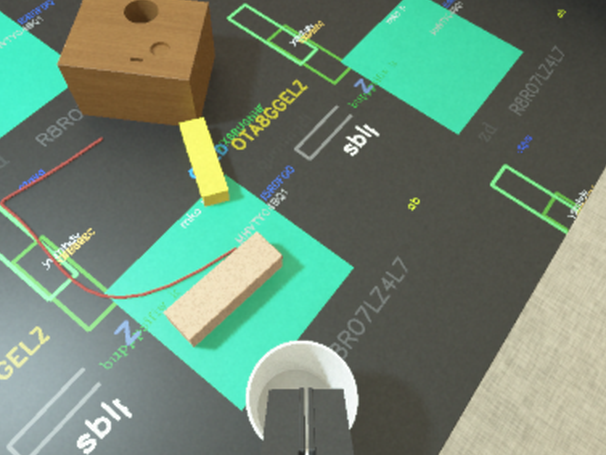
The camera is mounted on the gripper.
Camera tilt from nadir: 26°
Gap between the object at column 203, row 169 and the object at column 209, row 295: 2 inches
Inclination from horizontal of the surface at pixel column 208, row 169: 0°
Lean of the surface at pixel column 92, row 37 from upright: 90°
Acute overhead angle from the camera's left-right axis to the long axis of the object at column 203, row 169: 70°
